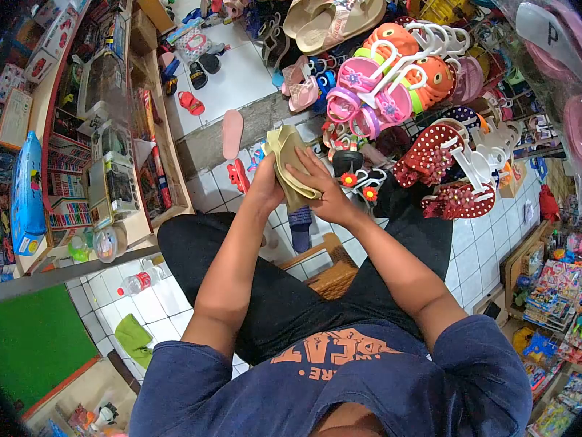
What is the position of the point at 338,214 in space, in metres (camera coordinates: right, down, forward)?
(0.089, -0.008, 0.416)

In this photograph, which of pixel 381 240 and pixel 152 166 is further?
pixel 152 166

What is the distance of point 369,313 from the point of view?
40.3 cm

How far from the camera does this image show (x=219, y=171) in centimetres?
97.1

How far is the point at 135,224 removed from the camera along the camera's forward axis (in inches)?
18.34

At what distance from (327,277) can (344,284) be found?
0.169 feet

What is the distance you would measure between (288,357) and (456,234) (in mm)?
1190

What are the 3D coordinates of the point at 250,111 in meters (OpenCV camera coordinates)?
(-0.189, -0.495, 0.938)

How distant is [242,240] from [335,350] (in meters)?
0.246

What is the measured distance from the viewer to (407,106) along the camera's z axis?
266 mm

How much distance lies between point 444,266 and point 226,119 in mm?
969

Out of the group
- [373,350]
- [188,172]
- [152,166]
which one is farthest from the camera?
[188,172]

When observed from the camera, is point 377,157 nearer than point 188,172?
Yes

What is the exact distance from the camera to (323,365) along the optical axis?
10.03 inches

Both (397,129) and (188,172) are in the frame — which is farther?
(188,172)

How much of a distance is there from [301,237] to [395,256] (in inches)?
25.00

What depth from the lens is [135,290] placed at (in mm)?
804

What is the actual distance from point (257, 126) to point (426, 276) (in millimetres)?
915

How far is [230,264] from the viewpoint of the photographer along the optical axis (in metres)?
0.382

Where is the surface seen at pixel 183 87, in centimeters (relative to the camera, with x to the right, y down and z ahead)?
(-58.0, -69.3, 93.6)

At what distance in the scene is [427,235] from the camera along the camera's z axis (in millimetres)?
407

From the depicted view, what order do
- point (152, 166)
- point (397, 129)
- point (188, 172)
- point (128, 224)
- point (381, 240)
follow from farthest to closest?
point (188, 172) → point (152, 166) → point (397, 129) → point (128, 224) → point (381, 240)

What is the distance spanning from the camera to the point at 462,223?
0.999 m
